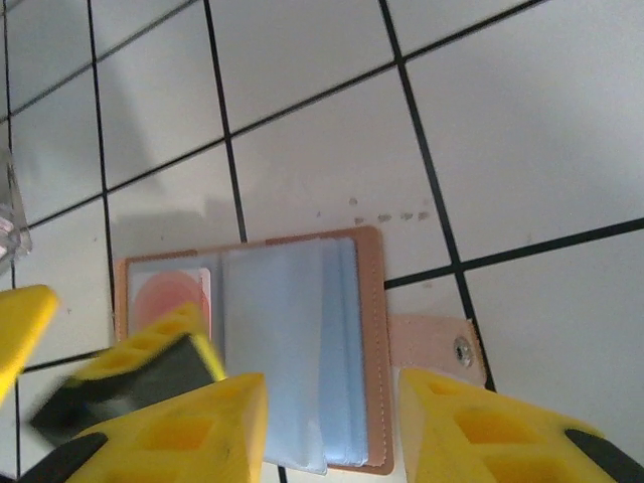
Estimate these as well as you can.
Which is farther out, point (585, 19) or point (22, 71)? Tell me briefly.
point (22, 71)
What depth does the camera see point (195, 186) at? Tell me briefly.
22.7 centimeters from the camera.
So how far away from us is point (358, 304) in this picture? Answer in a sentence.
The camera is 17.8 centimeters from point (358, 304).
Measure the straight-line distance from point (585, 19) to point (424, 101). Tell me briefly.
Approximately 6.7 centimeters.
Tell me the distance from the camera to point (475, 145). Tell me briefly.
16.7 centimeters, roughly.
